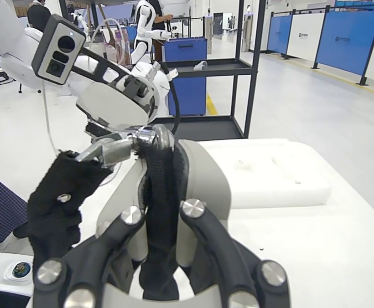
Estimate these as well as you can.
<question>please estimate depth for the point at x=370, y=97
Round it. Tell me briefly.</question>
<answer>About 2.8 m from the camera.</answer>
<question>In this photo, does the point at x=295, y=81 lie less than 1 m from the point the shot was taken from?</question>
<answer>Nope.</answer>
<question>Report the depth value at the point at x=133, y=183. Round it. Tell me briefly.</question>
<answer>0.1 m, roughly.</answer>
